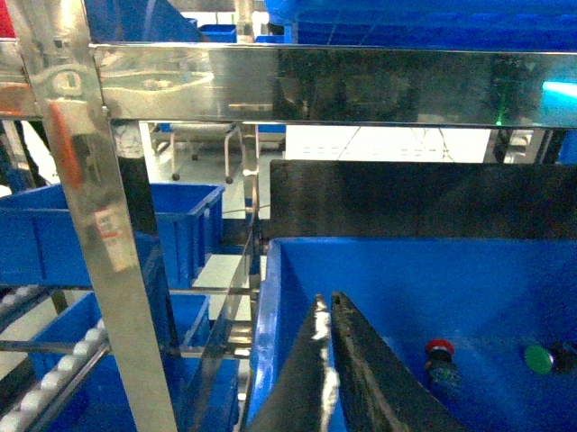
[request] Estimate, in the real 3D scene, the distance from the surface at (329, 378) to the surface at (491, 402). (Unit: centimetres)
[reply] 50 centimetres
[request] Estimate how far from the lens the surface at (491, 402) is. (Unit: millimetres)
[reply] 455 millimetres
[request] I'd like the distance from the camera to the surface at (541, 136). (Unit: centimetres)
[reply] 86 centimetres
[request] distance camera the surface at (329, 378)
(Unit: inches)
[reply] 3 inches
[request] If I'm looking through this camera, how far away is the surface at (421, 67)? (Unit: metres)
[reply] 0.18 metres
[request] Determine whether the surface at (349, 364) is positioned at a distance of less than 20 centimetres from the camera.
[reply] Yes
